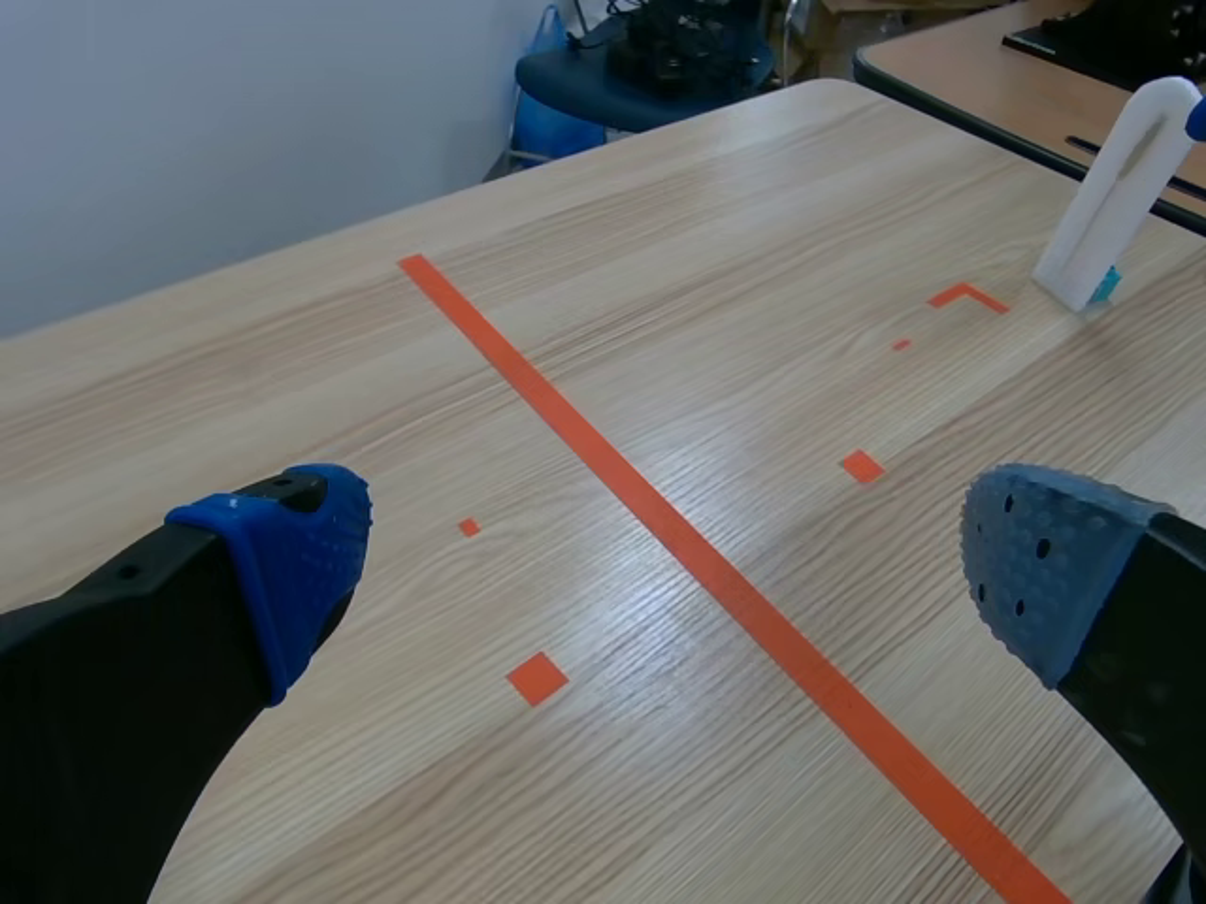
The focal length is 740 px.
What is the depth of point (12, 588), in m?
0.345
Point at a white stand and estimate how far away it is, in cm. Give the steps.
Location: (1112, 189)
Edges: (1088, 169), (1151, 208)
Size in the image = sqrt((1151 - 1088)^2 + (208 - 169)^2) = 74 px
Actual size ≈ 4.5 cm
Depth = focal length * actual size / size in the image = 740 * 4.5 / 74 = 45.0 cm
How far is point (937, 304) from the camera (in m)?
0.517
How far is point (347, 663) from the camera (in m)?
0.328
